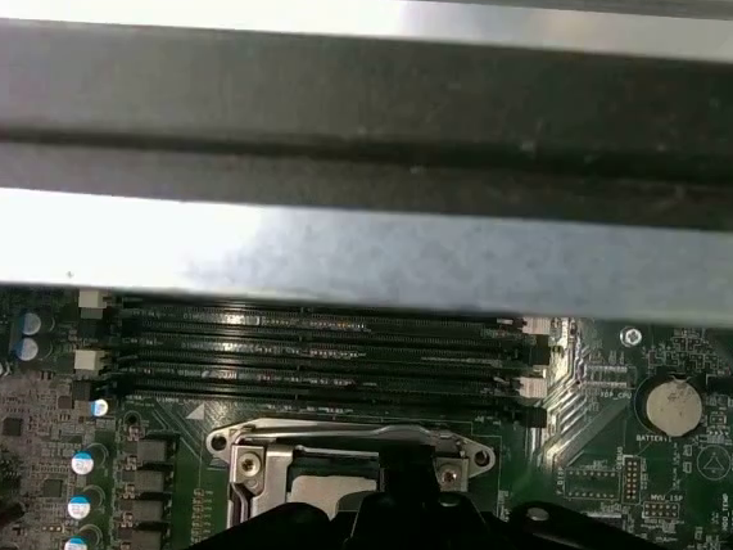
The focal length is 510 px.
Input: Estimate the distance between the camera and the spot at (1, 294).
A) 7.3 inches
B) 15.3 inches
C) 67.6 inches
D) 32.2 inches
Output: A
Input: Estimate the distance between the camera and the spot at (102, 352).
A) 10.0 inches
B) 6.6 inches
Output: B
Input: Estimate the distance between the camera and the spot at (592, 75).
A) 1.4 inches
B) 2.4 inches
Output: A
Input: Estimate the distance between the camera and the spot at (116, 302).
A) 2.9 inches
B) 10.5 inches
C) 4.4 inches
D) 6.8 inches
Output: D
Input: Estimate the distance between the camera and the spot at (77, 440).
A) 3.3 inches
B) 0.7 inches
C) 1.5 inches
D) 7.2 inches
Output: D
